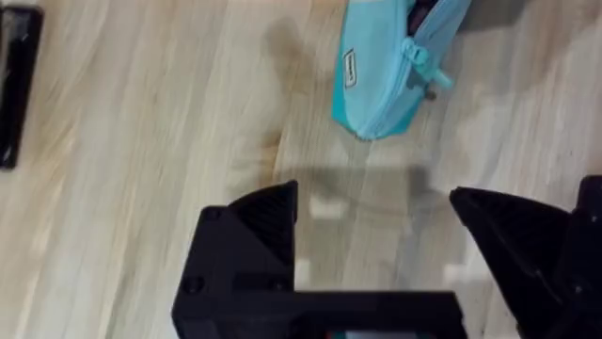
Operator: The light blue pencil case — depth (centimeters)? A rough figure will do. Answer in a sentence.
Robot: Relative to the camera, the light blue pencil case sits at a depth of 27 cm.
